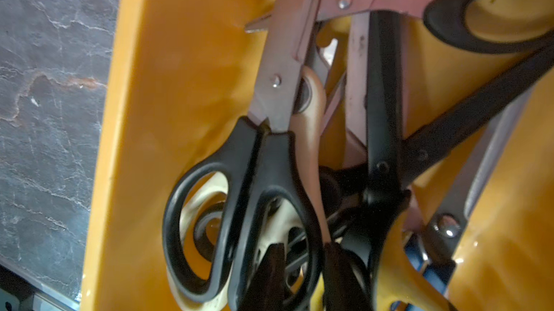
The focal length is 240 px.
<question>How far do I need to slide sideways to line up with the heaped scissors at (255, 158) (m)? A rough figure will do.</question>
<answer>About 0.02 m left.</answer>
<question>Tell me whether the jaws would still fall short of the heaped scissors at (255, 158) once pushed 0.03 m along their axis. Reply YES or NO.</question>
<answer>NO</answer>
